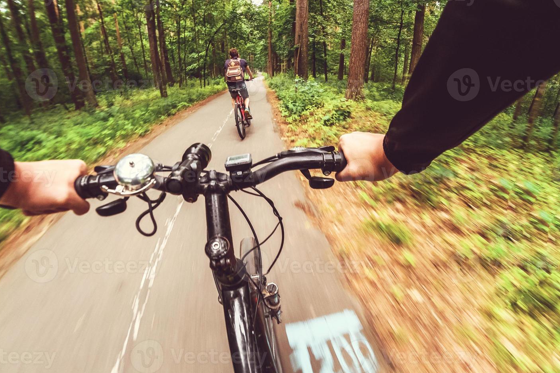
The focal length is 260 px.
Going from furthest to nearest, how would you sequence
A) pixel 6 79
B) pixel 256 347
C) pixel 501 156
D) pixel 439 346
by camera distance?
pixel 6 79 > pixel 501 156 > pixel 439 346 > pixel 256 347

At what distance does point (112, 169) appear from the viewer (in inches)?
47.8

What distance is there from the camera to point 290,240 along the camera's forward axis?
364 centimetres

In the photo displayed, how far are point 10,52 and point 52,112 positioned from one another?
2.93 m

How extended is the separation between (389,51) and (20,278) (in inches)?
1173

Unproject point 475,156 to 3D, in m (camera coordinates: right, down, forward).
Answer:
(4.29, -0.66, 5.65)

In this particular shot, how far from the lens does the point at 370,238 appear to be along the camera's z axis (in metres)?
3.55

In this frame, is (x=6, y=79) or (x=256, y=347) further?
(x=6, y=79)

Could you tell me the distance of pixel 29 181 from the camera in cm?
111

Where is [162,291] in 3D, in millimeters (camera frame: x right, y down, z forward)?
(-1330, 1194, 2903)

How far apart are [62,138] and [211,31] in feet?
63.6

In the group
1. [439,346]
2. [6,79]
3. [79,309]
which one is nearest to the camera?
[439,346]

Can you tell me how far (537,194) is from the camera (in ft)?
13.7

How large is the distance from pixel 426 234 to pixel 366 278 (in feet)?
3.94

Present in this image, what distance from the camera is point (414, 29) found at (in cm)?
1410

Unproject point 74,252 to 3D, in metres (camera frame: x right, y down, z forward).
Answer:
(-2.89, 0.93, 3.61)

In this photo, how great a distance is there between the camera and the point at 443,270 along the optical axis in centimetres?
297

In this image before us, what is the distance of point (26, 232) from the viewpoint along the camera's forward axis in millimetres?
4042

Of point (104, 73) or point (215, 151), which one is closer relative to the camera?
point (215, 151)

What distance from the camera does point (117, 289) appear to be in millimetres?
2942

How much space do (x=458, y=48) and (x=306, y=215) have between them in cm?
357

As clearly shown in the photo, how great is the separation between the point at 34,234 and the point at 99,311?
239cm

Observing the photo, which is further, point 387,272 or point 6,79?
point 6,79
